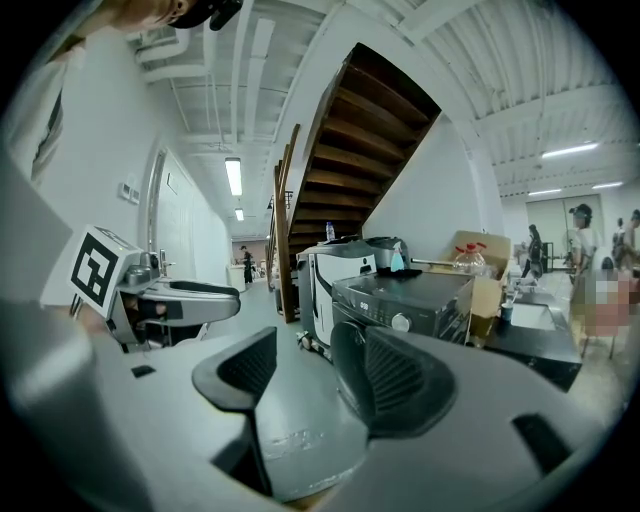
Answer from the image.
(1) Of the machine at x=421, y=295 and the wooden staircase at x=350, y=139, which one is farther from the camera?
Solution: the wooden staircase
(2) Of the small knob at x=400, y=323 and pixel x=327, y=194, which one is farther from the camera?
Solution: pixel x=327, y=194
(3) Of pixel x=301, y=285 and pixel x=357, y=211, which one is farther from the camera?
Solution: pixel x=357, y=211
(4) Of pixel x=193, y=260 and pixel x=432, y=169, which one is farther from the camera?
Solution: pixel x=193, y=260
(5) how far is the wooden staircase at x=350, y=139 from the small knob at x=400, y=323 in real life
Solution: 1.57 metres
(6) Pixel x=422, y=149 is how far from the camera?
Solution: 1.38 metres
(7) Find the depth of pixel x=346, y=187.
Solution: 1.71 metres
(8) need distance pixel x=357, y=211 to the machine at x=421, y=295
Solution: 2.03 metres
